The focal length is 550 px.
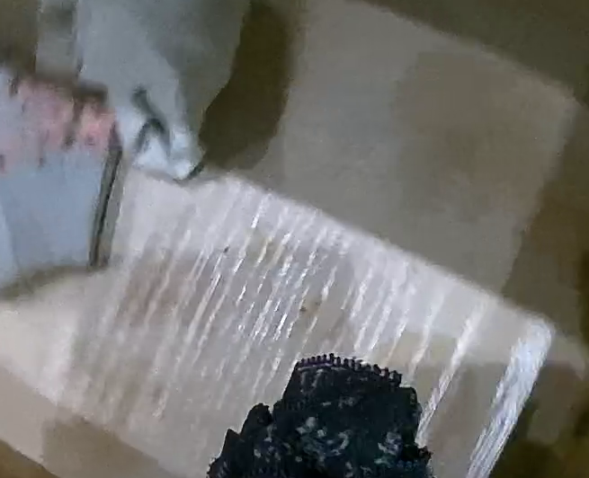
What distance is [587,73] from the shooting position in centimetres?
16.3

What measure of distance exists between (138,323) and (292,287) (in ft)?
0.158

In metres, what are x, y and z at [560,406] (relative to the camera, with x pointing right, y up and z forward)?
(0.078, -0.046, 0.144)

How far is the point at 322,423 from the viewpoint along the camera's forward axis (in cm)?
9.8

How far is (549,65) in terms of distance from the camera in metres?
0.165

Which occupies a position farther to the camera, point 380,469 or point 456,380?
point 456,380

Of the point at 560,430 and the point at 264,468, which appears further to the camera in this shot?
the point at 560,430

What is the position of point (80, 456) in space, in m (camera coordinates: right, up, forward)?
(-0.069, -0.066, 0.157)

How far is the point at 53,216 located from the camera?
0.484 ft

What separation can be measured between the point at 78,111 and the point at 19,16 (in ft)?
0.258

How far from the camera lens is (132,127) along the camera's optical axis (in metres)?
0.148

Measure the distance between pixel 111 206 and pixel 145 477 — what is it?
0.281ft

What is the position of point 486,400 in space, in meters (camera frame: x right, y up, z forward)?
(0.055, -0.045, 0.146)

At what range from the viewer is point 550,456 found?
5.49 inches

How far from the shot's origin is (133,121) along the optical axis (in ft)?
0.481

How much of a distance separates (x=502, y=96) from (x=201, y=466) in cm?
14.7

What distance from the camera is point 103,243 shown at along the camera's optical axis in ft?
0.554

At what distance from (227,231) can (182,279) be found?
20 mm

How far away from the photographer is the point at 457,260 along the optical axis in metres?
0.156

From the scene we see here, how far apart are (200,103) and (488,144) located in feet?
0.280

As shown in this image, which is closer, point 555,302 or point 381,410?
point 381,410
